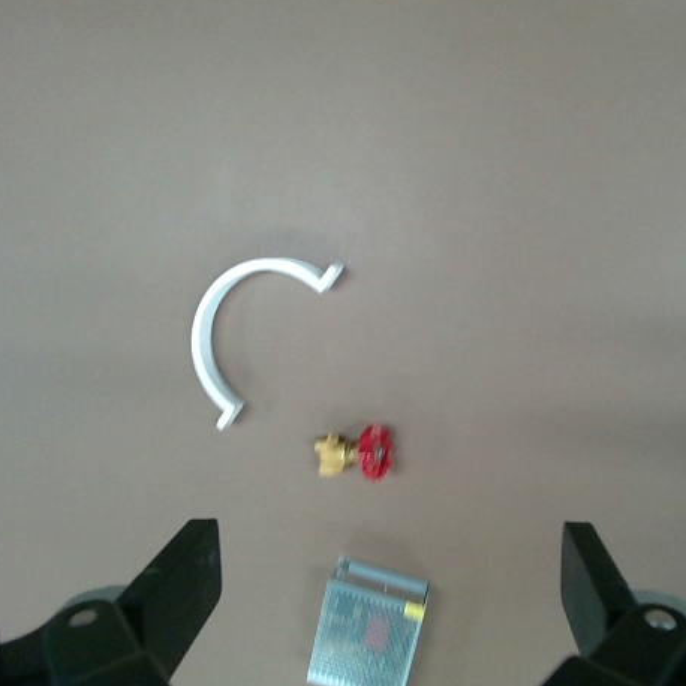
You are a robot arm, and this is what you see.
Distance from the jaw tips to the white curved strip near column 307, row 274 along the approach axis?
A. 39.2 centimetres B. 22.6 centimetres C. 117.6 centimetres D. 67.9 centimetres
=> A
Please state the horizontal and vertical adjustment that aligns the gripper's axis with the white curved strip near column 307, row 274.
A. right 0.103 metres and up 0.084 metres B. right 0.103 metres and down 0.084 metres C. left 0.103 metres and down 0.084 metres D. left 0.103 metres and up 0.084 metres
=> D
